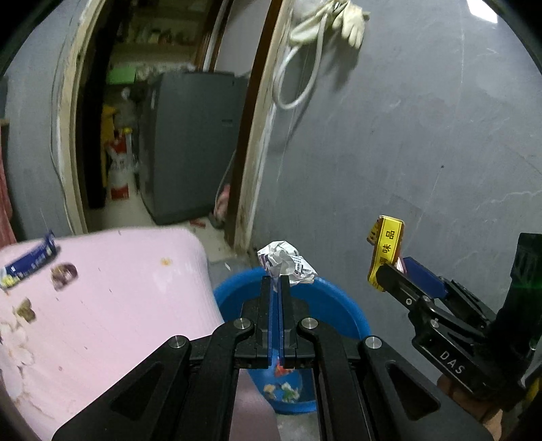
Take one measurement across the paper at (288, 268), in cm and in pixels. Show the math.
Real span ≈ 3.5 cm
Opposite edges: (268, 244), (300, 282)
Span in the image = √((300 − 268)² + (282 − 244)²) = 50 px
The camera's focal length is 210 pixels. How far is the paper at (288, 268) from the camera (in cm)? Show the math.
Distance from the camera = focal length × real span ÷ span in the image = 210 × 3.5 ÷ 50 = 14.7 cm
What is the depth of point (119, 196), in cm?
118.8
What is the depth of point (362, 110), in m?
0.532
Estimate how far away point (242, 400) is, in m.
0.115
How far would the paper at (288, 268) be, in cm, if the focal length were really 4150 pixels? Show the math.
Distance from the camera = focal length × real span ÷ span in the image = 4150 × 3.5 ÷ 50 = 290.5 cm
